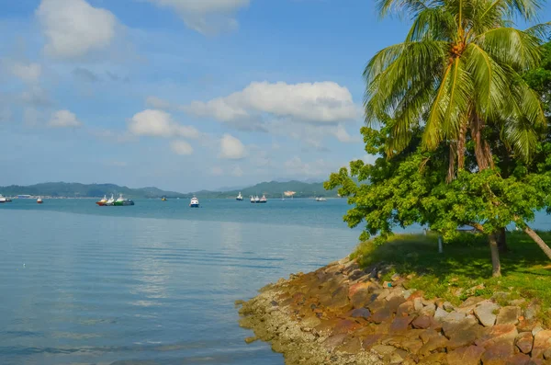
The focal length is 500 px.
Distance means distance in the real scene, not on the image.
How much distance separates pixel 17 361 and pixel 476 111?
19639 millimetres

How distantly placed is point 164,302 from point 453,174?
17.2 m

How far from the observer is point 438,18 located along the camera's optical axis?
63.0ft

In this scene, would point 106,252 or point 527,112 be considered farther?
point 106,252

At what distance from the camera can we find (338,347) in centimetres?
1820

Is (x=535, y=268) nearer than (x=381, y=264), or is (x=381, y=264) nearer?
(x=535, y=268)

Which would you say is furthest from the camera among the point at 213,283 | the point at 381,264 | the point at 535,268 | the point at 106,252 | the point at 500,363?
the point at 106,252

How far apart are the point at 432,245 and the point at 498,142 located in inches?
357

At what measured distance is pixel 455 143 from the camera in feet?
64.9

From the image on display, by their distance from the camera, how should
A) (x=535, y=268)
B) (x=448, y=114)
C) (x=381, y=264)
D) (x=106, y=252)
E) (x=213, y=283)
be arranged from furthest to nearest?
1. (x=106, y=252)
2. (x=213, y=283)
3. (x=381, y=264)
4. (x=535, y=268)
5. (x=448, y=114)

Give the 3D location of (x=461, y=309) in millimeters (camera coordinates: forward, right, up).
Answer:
(17531, 6513, -4439)

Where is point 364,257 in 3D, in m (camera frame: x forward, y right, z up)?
(28.16, 4.99, -4.24)

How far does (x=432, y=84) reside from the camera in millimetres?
20516

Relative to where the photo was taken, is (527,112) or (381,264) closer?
(527,112)

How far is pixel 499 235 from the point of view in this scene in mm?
25344

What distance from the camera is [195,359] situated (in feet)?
62.8

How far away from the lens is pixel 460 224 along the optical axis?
20172 millimetres

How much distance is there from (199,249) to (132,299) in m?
23.4

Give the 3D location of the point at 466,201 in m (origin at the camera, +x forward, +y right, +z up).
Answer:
(18.42, 7.01, -0.71)

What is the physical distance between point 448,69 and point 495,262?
7.83 metres

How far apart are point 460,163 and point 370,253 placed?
1051 cm

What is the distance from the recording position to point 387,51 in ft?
65.9

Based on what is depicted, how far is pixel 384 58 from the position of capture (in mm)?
20156
